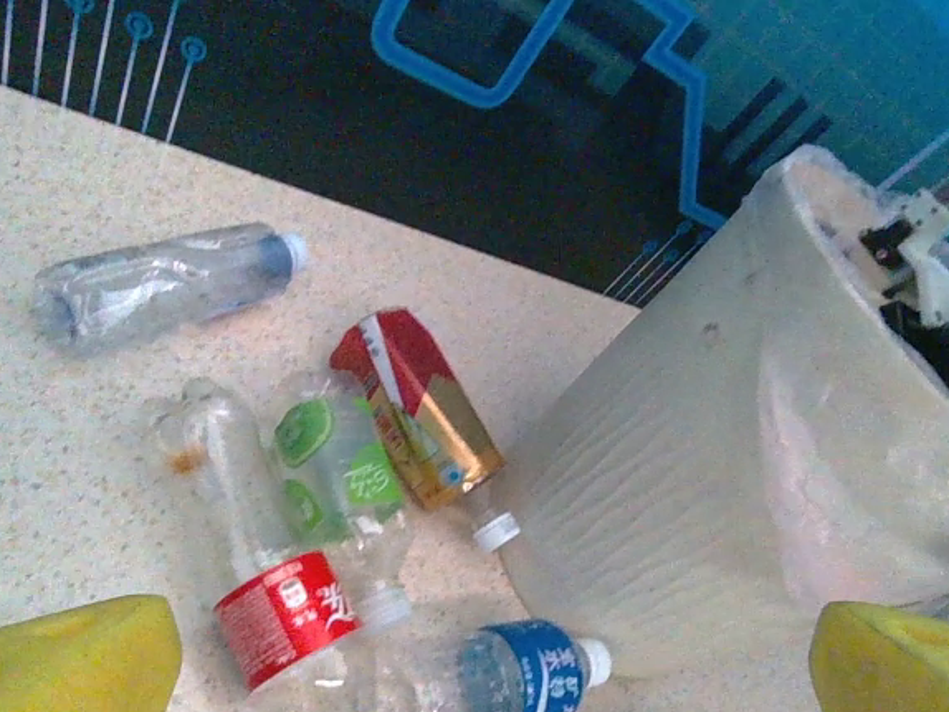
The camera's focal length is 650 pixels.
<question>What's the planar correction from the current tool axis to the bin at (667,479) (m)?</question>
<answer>0.095 meters to the right, then 0.130 meters down.</answer>
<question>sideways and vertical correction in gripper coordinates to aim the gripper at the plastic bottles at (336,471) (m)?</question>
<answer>0.091 meters to the left, then 0.136 meters down.</answer>
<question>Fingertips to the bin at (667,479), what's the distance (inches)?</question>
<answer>11.1 inches.</answer>
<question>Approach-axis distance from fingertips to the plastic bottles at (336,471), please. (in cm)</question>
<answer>24.3 centimeters.</answer>
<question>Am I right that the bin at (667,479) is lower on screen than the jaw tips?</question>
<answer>No.</answer>
